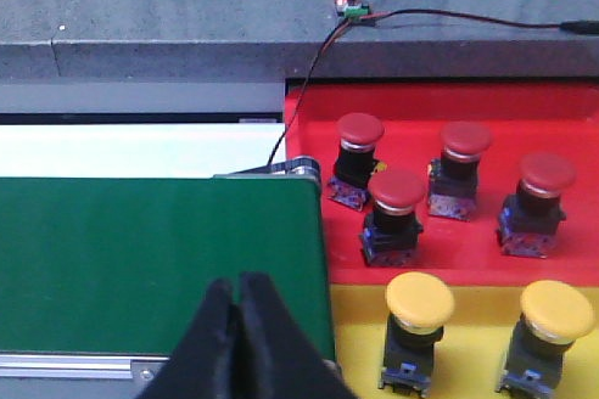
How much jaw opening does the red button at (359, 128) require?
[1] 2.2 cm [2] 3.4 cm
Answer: [2]
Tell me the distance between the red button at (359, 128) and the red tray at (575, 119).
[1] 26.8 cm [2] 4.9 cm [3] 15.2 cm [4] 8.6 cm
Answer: [1]
